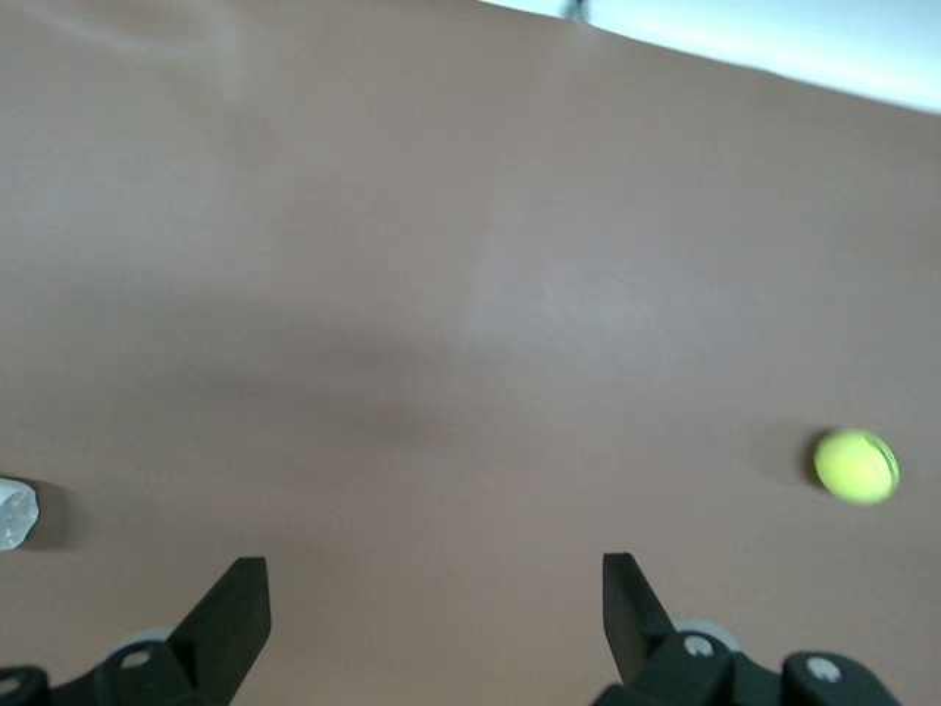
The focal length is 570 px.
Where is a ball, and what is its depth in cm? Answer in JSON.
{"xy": [857, 466], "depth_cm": 52.9}
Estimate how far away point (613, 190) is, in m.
0.567
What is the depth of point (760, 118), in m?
0.556
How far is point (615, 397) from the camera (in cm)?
58.4
